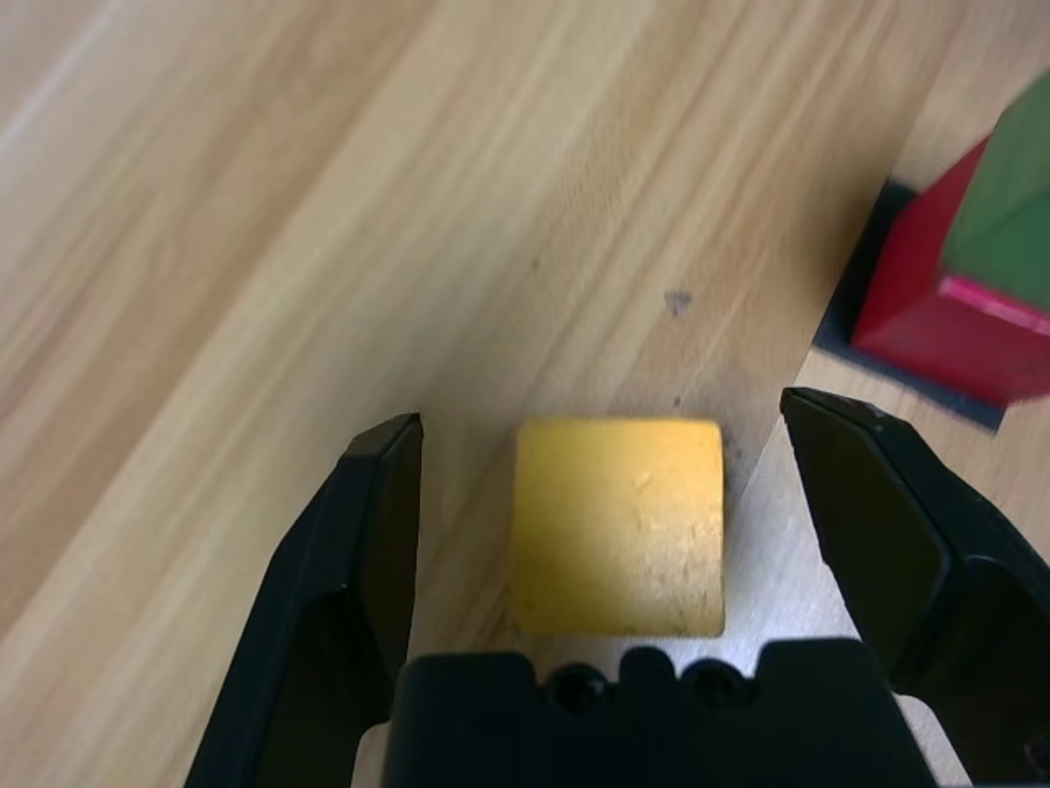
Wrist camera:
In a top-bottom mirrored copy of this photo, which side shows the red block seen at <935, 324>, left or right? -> Right
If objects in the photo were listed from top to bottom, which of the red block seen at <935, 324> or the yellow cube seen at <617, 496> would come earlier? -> The red block
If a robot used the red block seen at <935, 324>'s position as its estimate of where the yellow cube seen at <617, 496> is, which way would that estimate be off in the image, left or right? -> Right
